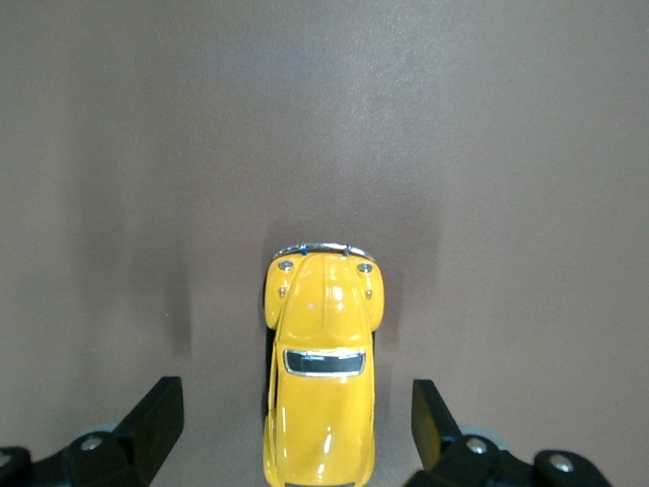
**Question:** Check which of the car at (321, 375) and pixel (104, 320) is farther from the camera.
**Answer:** Pixel (104, 320) is deeper.

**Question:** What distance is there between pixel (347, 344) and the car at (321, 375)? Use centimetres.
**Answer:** ~1.4 centimetres

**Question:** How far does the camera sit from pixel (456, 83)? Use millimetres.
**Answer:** Depth: 164 millimetres.

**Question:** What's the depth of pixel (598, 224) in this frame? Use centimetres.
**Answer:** Around 17.5 centimetres.

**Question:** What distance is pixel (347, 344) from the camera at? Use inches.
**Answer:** Approximately 5.4 inches.

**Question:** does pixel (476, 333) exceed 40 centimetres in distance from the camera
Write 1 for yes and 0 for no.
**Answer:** 0

